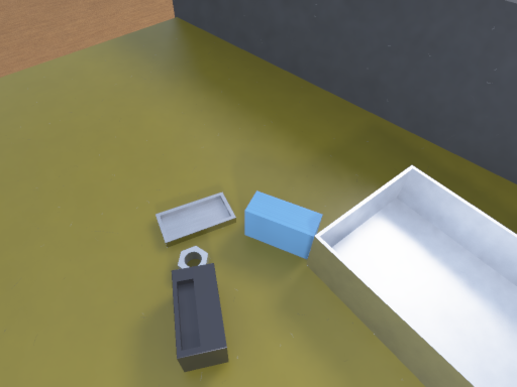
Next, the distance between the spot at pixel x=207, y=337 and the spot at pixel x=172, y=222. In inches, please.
8.4 inches
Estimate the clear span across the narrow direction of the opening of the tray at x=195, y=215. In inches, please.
1.9 inches
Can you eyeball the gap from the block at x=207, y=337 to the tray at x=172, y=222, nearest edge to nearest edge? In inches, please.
2.9 inches
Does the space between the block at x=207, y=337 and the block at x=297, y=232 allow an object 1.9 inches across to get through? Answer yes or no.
yes
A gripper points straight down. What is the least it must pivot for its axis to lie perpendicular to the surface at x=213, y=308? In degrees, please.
0 degrees
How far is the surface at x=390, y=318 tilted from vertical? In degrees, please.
0 degrees
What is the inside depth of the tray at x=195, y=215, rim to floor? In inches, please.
0.3 inches
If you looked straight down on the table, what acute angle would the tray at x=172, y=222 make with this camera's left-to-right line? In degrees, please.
26 degrees
